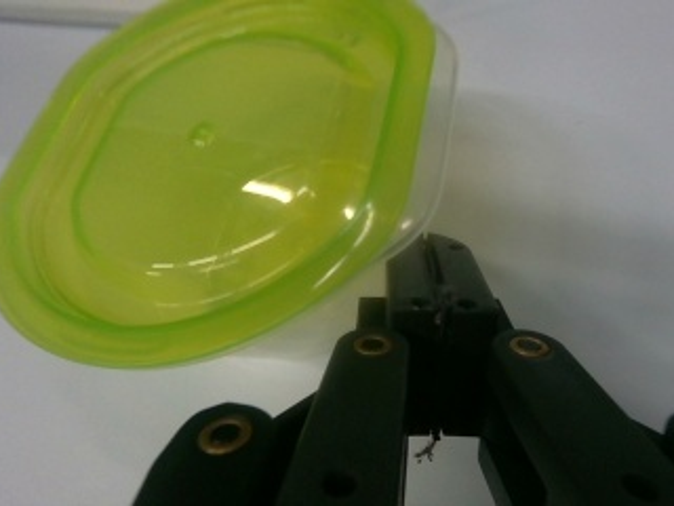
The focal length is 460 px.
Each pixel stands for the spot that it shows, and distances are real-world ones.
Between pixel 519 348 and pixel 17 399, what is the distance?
0.567 feet

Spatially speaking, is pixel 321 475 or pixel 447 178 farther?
pixel 447 178

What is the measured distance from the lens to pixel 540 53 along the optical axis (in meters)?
0.15

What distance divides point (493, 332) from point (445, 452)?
0.04 m

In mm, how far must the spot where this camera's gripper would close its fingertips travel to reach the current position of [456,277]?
26

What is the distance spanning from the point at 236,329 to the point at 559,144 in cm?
11.0

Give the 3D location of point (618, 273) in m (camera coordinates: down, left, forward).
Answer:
(0.005, -0.075, 0.115)

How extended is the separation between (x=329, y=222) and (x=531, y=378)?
71 millimetres

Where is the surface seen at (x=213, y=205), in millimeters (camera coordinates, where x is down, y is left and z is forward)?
(-15, 37, 144)

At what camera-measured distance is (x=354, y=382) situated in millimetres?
65

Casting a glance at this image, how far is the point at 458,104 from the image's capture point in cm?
15.8

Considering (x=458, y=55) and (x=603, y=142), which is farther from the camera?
(x=458, y=55)

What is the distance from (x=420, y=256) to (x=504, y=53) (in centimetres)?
10.6

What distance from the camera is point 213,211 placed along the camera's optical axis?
0.14 metres

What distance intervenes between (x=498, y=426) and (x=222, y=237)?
0.09 metres

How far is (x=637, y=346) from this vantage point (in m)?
0.11

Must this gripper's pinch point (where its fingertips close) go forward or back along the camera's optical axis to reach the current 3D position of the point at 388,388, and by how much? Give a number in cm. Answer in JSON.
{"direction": "back", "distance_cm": 4.8}

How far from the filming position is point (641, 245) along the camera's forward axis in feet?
0.38

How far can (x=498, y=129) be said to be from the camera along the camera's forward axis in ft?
0.48

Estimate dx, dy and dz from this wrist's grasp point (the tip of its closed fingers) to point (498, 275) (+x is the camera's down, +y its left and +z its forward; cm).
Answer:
(-0.2, -2.7, 1.5)

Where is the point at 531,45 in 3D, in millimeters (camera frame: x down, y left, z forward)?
(-74, -70, 157)

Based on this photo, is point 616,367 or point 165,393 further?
point 165,393

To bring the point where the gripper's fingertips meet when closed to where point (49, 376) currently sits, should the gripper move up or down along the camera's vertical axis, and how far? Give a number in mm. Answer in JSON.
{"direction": "down", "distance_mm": 34}

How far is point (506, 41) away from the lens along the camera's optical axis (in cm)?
16.2

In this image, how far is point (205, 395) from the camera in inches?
5.60

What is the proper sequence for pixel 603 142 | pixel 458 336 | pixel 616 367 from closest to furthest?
1. pixel 458 336
2. pixel 616 367
3. pixel 603 142

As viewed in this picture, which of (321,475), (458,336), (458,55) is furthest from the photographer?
(458,55)
